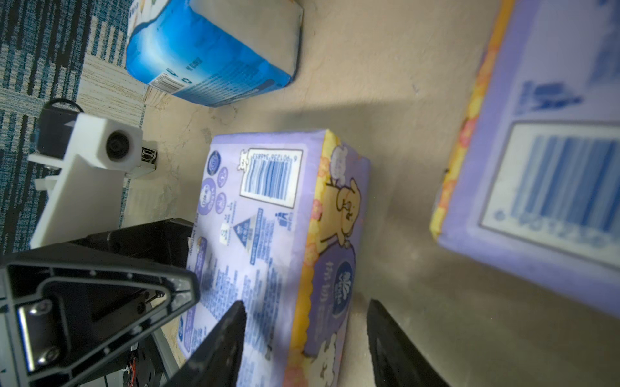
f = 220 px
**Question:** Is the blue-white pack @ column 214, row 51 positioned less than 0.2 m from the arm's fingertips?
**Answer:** yes

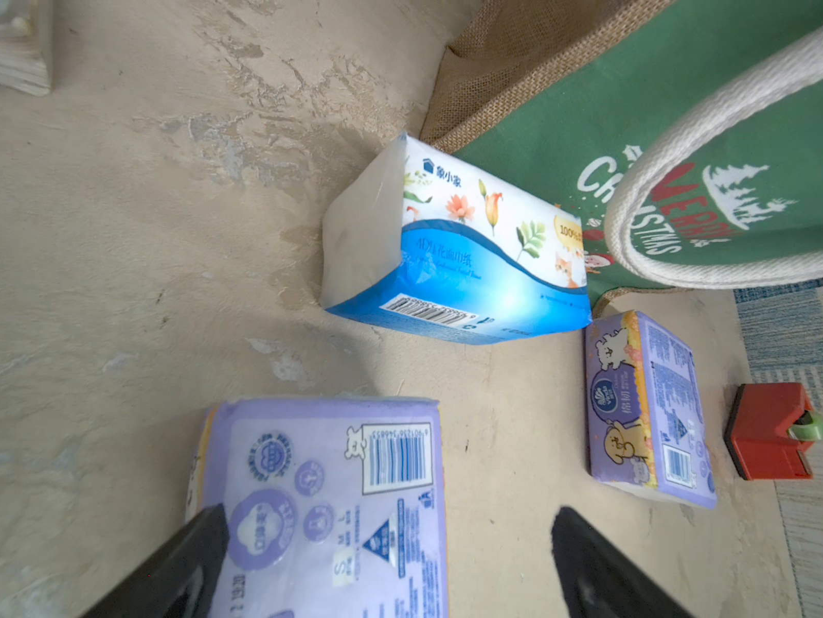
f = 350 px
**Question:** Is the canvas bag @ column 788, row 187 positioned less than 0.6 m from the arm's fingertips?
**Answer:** yes

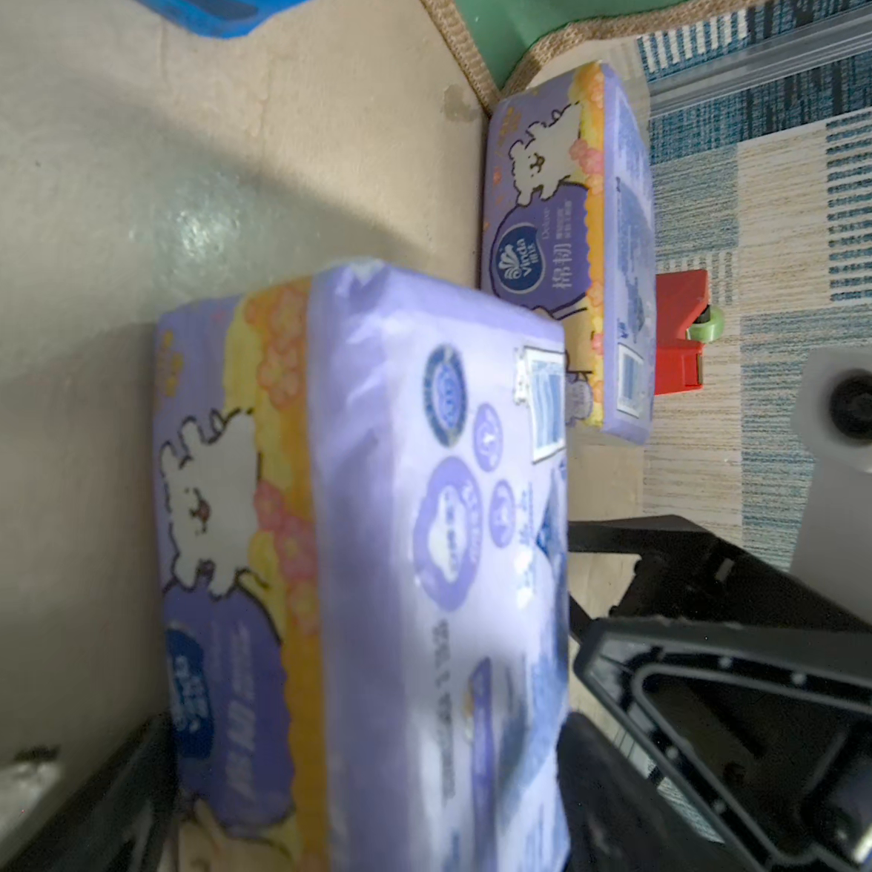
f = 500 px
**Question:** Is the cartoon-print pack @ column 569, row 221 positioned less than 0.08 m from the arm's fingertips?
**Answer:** no

